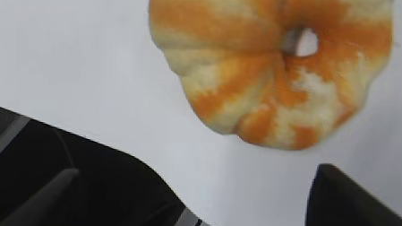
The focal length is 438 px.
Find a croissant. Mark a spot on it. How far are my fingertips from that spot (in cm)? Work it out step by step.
Where the fingertips would meet: at (198, 204), depth ≈ 12.1 cm
Croissant: at (266, 21), depth ≈ 15.8 cm
Ahead = object depth - fingertip depth = 15.8 - 12.1 = 3.7 cm
Right of the fingertips ≈ 2.4 cm
Down from the fingertips ≈ -5.8 cm
Straight-line distance = √(ahead² + right² + down²) = √(3.7² + 2.4² + (-5.8)²) = 7.3 cm
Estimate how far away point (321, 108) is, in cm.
18.0
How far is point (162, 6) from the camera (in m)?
0.161
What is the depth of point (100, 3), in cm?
21.6
